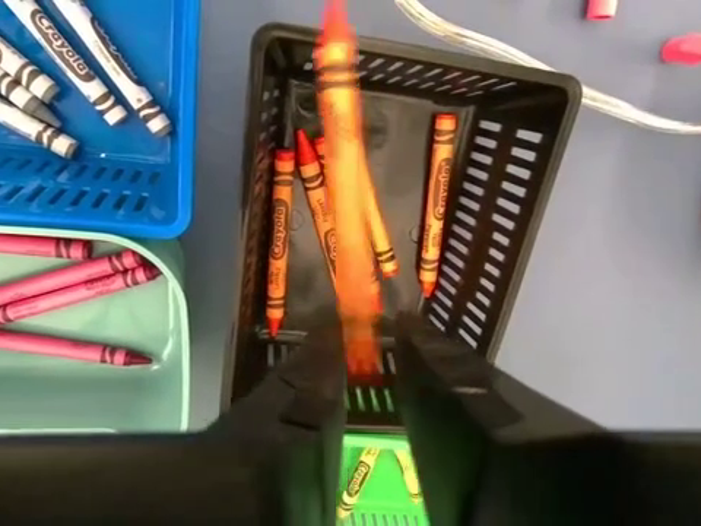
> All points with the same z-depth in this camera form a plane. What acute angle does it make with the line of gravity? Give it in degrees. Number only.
65
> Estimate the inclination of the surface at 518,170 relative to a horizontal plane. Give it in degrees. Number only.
80
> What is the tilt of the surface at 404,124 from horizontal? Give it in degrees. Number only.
1
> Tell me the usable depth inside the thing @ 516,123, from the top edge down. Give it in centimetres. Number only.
5
